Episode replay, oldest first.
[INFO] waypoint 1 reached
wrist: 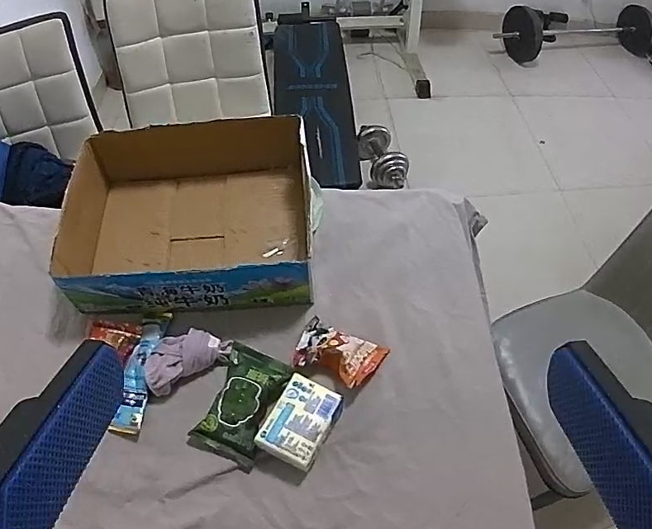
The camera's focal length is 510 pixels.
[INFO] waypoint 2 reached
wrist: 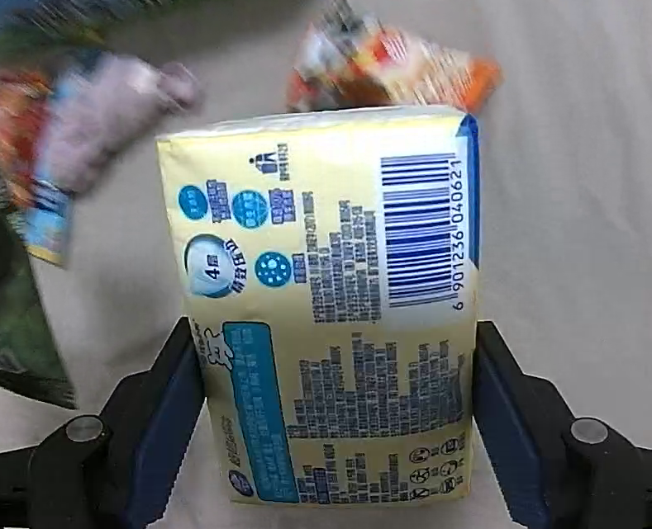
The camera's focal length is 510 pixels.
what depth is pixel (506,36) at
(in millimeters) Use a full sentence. From where the picture was taken, pixel (506,36) is about 245 mm away.
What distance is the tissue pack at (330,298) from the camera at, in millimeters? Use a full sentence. From the lens, the tissue pack at (330,298) is about 96 mm away.
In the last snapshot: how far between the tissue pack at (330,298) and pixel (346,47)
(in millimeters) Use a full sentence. A straight line from the tissue pack at (330,298) to pixel (346,47) would be 215 mm long.
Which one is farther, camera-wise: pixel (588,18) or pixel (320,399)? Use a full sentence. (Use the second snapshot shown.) Of the pair pixel (588,18) and pixel (320,399), the one farther out is pixel (588,18).
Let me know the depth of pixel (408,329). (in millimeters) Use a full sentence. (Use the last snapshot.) The distance from the camera to pixel (408,329) is 98 mm.
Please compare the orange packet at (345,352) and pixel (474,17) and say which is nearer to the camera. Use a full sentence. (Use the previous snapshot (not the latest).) Measured from the camera, the closer of the orange packet at (345,352) and pixel (474,17) is the orange packet at (345,352).
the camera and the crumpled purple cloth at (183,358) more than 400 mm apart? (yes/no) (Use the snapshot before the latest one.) yes
